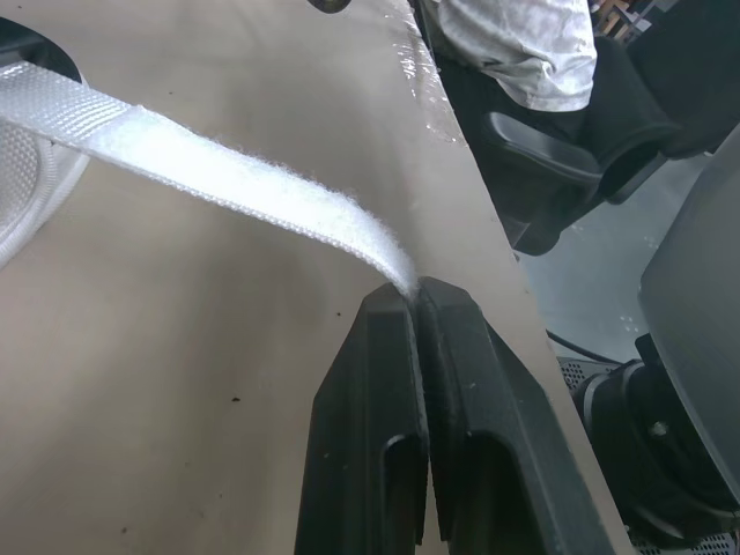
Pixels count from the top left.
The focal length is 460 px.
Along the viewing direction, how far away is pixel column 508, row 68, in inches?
Approximately 32.2 in.
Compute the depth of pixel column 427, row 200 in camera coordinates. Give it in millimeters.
It's about 226 mm away.
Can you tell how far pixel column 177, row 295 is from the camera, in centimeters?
It's 13.8 cm away.
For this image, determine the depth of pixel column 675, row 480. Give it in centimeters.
Close to 23.1 cm.
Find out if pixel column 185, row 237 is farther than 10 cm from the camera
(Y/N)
Y
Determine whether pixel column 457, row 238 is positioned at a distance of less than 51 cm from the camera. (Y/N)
Y
